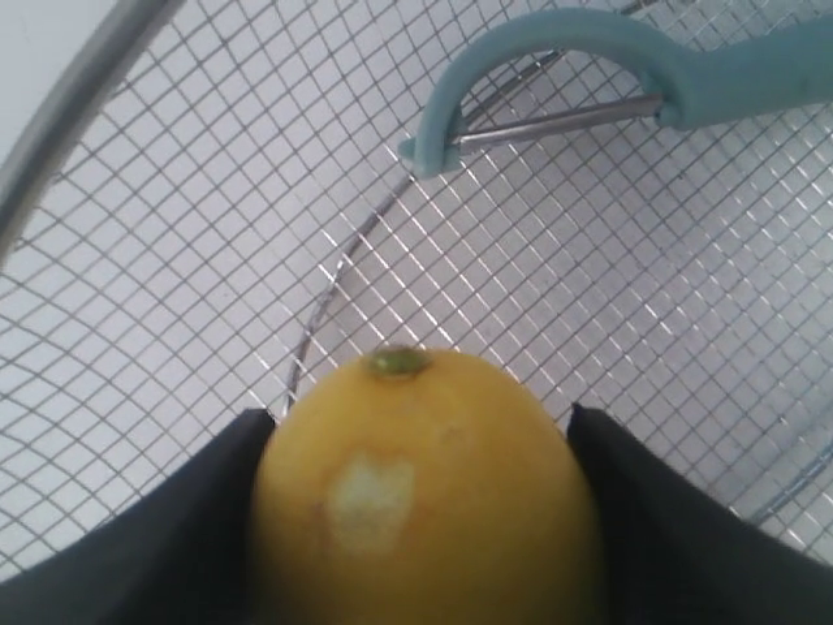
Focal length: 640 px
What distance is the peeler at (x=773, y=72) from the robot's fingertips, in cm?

It measures 12 centimetres.

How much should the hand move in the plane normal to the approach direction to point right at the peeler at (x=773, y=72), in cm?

Move 9 centimetres to the right and 6 centimetres up.

